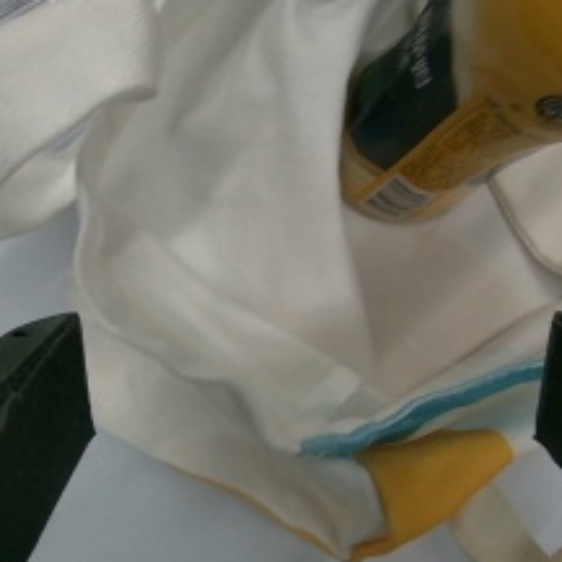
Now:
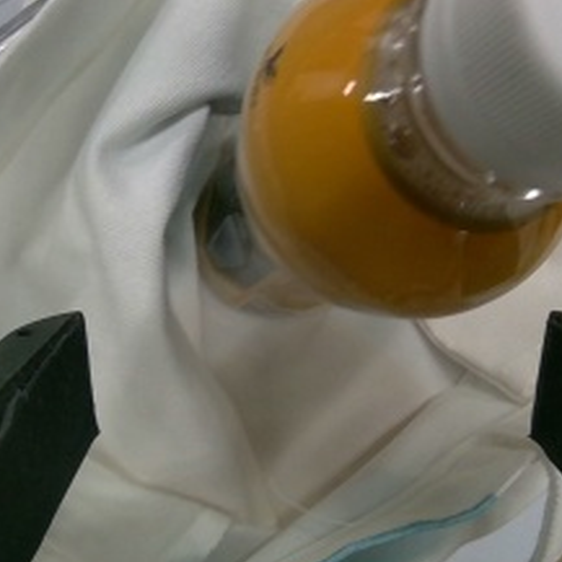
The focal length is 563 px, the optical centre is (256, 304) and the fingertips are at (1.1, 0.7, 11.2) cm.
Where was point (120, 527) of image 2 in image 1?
[265, 366]
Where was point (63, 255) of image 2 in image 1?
[238, 105]
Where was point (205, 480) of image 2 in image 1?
[342, 339]
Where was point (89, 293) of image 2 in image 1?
[260, 141]
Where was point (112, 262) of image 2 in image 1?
[297, 103]
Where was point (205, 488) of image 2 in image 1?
[341, 347]
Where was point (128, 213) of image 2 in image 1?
[318, 55]
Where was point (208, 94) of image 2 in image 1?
out of view
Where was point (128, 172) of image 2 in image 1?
[317, 23]
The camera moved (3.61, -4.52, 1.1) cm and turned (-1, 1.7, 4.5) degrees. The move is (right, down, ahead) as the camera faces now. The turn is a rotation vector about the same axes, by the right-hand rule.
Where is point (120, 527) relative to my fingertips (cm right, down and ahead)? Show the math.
Same point in image 1: (265, 366)
Lens distortion: small
Without the rotation = (265, 366) rotated by (1, -1.7, -4.5) degrees = (253, 356)
Disparity in y = 356 - 527 = -171 px
Pixels from centre = 356 - 304 = 52 px
Depth = (focal length * move down - pixels from centre * move ahead) / disparity = (563 * (-4.52) - 52 * 1.1) / (-171) = (-2544.76 - 57.2) / (-171) = -2601.96 / (-171) = 15.2 cm
Right of the camera = (x - centre x) * depth / focal length = (120 - 256) * 15.2 / 563 = -3.7 cm
Down from the camera = (y - centre y) * depth / focal length = (527 - 304) * 15.2 / 563 = 6.0 cm
From the fingertips = (right, down, depth) - fingertips = (-3.7, 6.0, 15.2) - (1.1, 0.7, 11.2) = (-4.8, 5.3, 4.0) cm
If I closed now, would that point be between the fingertips? no
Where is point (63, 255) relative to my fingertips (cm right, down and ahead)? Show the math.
Same point in image 1: (238, 105)
Lens distortion: small
Without the rotation = (238, 105) rotated by (1, -1.7, -4.5) degrees = (205, 96)
Disparity in y = 96 - 255 = -159 px
Pixels from centre = 96 - 304 = -208 px
Depth = (focal length * move down - pixels from centre * move ahead) / disparity = (563 * (-4.52) - (-208) * 1.1) / (-159) = (-2544.76 - (-228.8)) / (-159) = -2315.96 / (-159) = 14.6 cm
Right of the camera = (x - centre x) * depth / focal length = (63 - 256) * 14.6 / 563 = -5.0 cm
Down from the camera = (y - centre y) * depth / focal length = (255 - 304) * 14.6 / 563 = -1.3 cm
From the fingertips = (right, down, depth) - fingertips = (-5.0, -1.3, 14.6) - (1.1, 0.7, 11.2) = (-6.1, -2.0, 3.4) cm
If I closed now, would that point be between the fingertips? no
